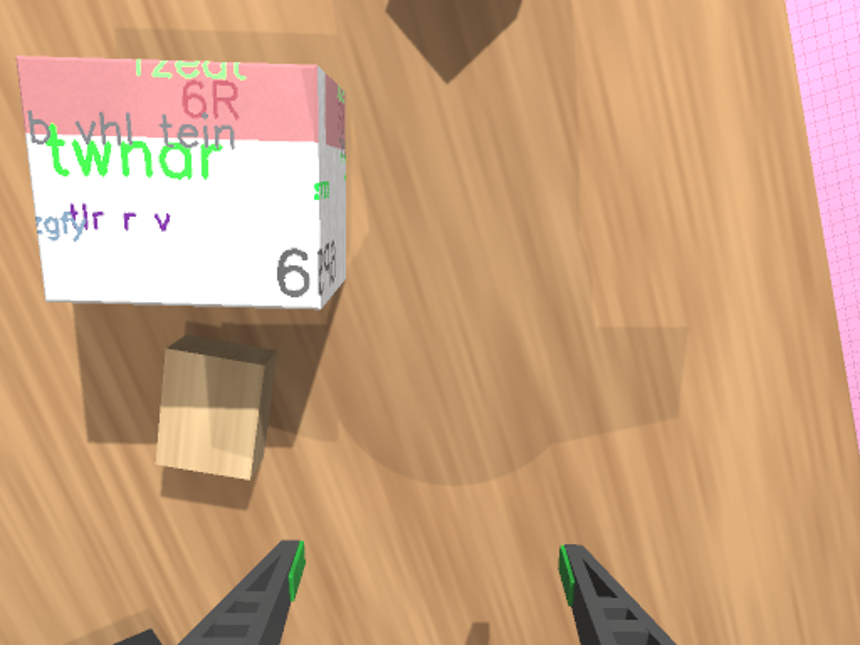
The lateral shift required before the jaws line up with the box at x=187, y=182 is 5.7cm to the left.
Straight-line range from the fingertips to the point at x=674, y=624: 12.2cm.
The straight-line distance between the gripper tips and the block at x=215, y=407 is 8.1cm.
The end effector points straight at the point at x=319, y=24 after shifting 3.4cm to the left and 13.9cm up.
Laterally, the point at x=93, y=291 lies away from the gripper tips by 8.3cm to the left.
Ignoring sideways offset, the box at x=187, y=182 is ahead of the fingertips along the gripper's axis by 0.8cm.
